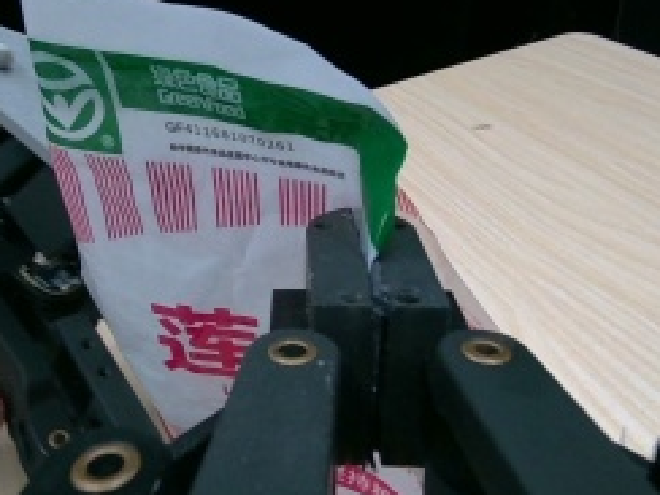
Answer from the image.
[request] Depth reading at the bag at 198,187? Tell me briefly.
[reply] Approximately 10.7 cm.
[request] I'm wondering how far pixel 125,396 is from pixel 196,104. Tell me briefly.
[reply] It comes to 11.2 cm.
